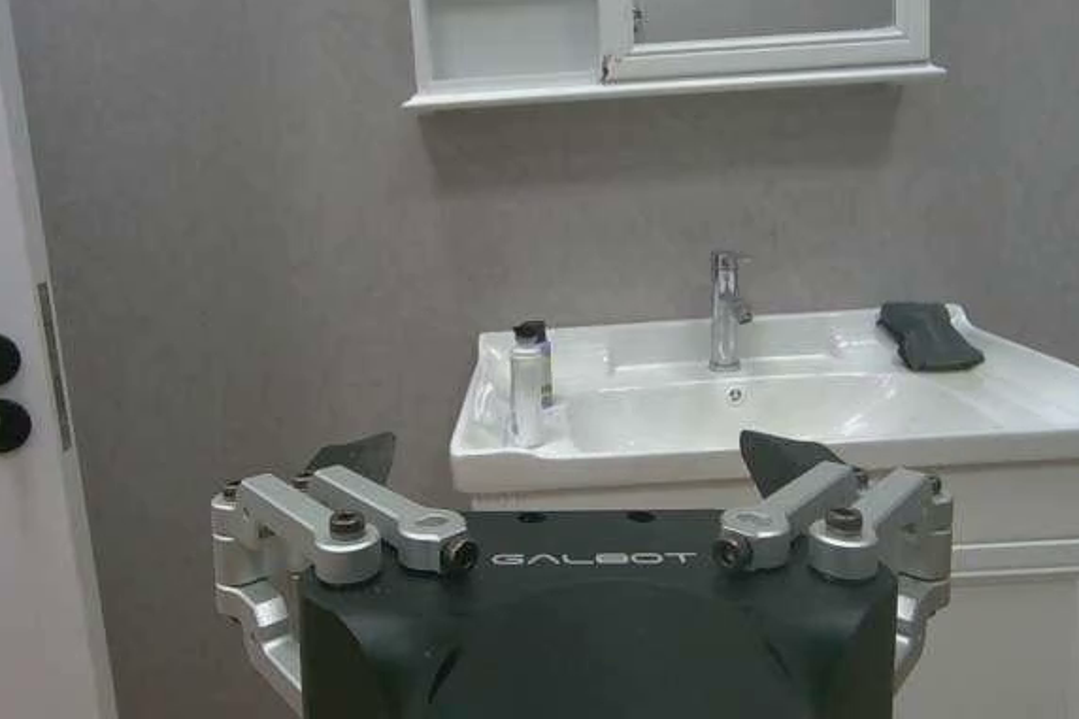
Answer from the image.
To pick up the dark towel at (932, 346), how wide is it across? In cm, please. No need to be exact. 14 centimeters
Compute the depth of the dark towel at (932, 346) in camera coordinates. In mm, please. 1121 millimeters
